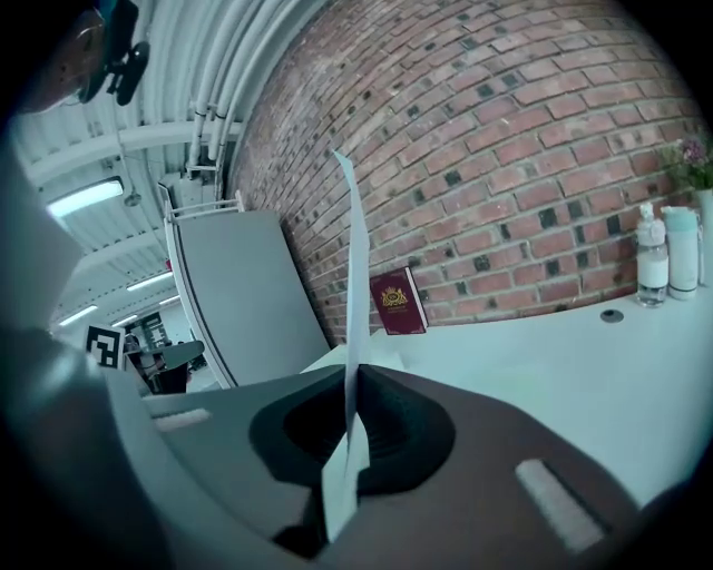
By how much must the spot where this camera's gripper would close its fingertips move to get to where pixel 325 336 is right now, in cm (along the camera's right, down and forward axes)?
(-20.3, 29.3, 91.0)

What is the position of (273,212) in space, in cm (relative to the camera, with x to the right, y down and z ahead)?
(-46.2, -37.7, 81.0)

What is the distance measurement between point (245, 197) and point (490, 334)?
1842mm

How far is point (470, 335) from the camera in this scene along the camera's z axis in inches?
15.17

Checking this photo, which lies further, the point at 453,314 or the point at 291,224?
the point at 291,224

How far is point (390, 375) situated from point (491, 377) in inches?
11.89

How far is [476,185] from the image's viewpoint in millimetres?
324

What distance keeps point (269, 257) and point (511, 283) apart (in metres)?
0.934

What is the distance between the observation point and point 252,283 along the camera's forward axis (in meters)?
0.683

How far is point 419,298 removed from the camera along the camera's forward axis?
1.727 ft

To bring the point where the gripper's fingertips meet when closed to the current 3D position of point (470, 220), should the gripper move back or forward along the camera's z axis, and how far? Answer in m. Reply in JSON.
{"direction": "forward", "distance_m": 0.256}

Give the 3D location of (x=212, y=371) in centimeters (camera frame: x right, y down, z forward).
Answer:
(-56.6, 34.5, 47.7)

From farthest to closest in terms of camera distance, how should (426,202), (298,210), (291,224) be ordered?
(291,224) → (298,210) → (426,202)

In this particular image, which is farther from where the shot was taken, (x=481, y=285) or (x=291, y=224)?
(x=291, y=224)

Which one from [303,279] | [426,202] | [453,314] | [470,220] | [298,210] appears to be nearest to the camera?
[470,220]

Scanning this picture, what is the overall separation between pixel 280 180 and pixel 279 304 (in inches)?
27.17

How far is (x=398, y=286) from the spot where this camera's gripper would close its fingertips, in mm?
424

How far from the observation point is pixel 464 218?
14.58 inches

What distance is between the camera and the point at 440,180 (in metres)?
0.373

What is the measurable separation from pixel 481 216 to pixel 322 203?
588 millimetres

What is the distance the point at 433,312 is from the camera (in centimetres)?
50.7

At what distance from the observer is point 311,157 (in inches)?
24.51

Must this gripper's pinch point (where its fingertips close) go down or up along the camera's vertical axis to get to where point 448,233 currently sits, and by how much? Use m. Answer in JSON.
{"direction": "up", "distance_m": 0.183}

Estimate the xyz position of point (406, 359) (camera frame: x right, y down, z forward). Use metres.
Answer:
(0.125, 0.207, 0.418)

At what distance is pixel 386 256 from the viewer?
1.833 feet

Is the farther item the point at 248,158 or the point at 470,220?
the point at 248,158

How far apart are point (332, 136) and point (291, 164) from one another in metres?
0.316
